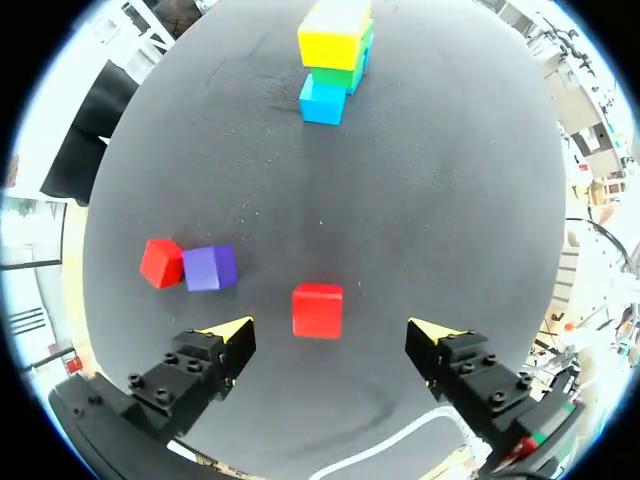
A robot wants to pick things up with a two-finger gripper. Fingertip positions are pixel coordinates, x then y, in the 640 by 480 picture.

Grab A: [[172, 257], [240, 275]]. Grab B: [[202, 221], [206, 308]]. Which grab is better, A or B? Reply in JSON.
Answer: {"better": "B", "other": "blocked"}

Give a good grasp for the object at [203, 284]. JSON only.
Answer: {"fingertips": [[194, 233], [239, 302]]}

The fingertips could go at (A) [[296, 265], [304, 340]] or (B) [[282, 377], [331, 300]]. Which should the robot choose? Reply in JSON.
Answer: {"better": "A", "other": "finger_hits_object"}

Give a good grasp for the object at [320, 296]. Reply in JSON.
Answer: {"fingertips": [[283, 303], [354, 305]]}

